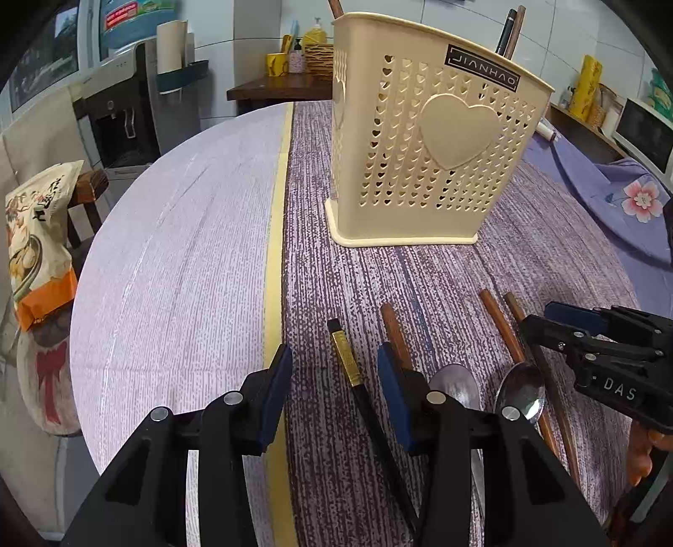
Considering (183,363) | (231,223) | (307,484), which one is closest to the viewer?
(307,484)

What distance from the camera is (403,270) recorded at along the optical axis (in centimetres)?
17.9

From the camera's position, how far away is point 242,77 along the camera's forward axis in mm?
637

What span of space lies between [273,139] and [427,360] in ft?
1.027

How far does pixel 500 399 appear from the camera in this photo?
0.359ft

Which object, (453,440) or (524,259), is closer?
(453,440)

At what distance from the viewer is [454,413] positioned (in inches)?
2.53

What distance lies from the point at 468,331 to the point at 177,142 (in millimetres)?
956

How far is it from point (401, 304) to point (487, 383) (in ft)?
0.251

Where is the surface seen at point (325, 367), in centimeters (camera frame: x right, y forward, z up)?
(-0.6, 13.3, -4.5)

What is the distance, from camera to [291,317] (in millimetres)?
150

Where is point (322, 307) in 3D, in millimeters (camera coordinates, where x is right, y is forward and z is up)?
(-8, 156, -15)

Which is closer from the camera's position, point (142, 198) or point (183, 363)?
point (183, 363)

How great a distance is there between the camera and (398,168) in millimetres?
142

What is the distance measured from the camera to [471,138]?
0.400 ft

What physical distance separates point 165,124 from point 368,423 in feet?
2.970

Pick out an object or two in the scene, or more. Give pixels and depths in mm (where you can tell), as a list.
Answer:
- yellow strip (276, 235): 191 mm
- cream perforated utensil holder (425, 139): 123 mm
- gold band (348, 366)
- pale cloth (181, 261): 169 mm
- snack bag (38, 235)

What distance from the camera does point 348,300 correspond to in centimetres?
16.1
